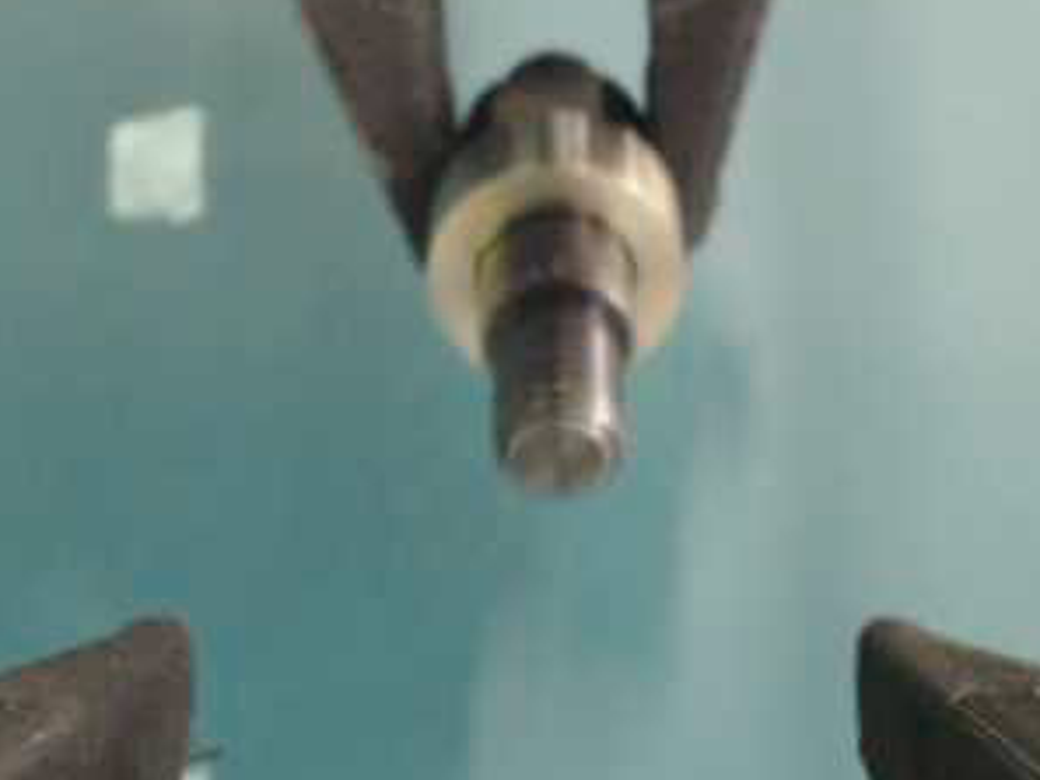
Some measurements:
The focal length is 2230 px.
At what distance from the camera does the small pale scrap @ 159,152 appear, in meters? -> around 0.296 m
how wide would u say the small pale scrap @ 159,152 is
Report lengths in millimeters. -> around 12 mm
